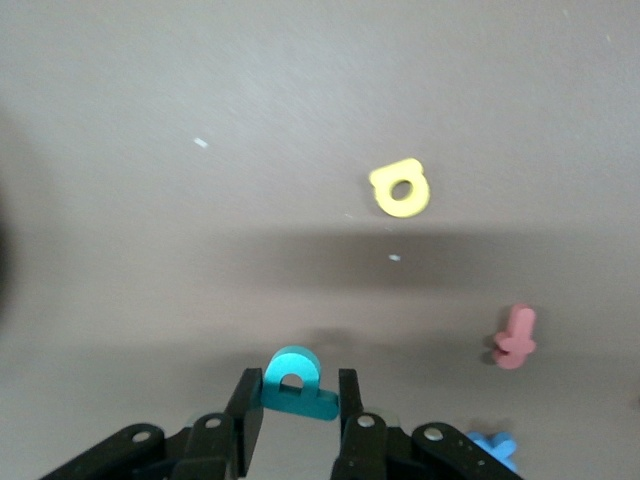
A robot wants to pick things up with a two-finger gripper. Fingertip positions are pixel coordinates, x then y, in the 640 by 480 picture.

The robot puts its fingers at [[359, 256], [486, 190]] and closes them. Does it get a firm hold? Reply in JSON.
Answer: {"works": false, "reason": "slips"}

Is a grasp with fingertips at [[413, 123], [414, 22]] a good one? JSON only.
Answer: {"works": false, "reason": "misses"}

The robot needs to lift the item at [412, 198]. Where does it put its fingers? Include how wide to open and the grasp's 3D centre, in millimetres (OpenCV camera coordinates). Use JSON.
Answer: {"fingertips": [[385, 234], [416, 136]], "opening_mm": 49, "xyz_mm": [37, -28, 186]}

